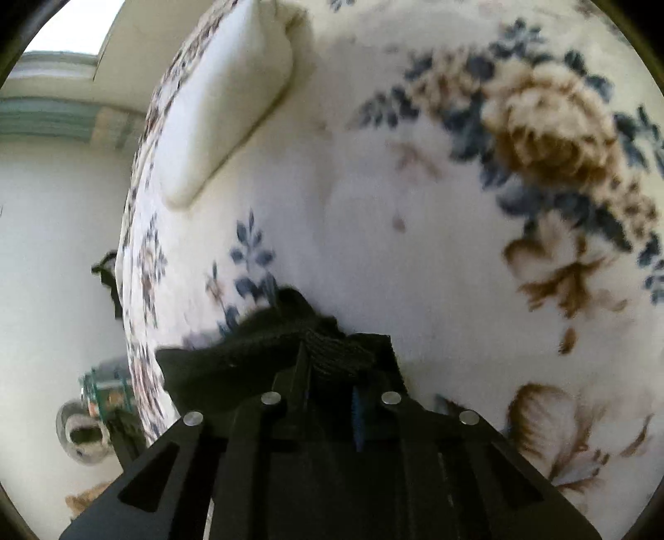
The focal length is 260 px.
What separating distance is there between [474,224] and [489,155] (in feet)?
0.115

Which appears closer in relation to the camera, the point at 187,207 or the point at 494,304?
the point at 494,304

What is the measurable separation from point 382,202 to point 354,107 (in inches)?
2.68

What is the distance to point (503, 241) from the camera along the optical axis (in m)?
0.090

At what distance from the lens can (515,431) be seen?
8.1 centimetres

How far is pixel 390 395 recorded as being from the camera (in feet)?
0.264

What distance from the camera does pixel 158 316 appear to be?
348mm

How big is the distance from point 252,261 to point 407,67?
0.172 m

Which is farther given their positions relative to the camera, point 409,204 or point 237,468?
point 409,204

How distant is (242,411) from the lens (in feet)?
0.239

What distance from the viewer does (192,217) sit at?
10.23 inches

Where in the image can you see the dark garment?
[265, 353]

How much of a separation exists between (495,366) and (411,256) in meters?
0.064

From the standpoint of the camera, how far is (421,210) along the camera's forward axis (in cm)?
11.2

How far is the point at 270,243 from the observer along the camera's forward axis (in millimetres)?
173

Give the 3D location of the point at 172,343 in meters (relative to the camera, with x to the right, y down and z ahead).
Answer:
(-0.230, 0.091, 0.310)

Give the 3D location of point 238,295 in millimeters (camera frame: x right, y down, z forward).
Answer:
(-76, 12, 198)

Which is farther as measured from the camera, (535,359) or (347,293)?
(347,293)
